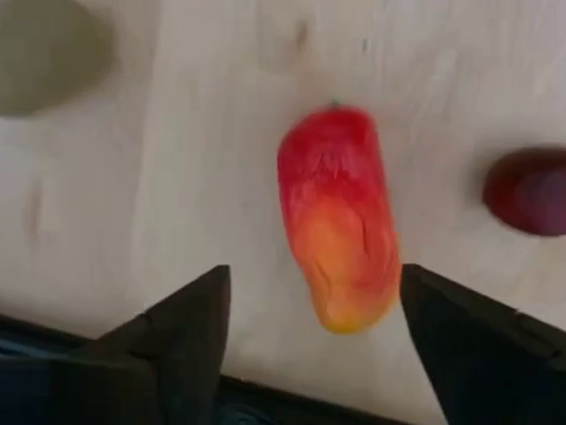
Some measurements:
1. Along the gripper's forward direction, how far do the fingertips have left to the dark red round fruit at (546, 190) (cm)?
7 cm
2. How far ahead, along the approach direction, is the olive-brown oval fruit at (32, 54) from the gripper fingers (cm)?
8 cm
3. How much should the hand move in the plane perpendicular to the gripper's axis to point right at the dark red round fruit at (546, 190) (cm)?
Right by 11 cm, then up by 1 cm
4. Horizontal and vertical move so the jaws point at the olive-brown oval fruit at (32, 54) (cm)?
Left by 12 cm, then up by 6 cm
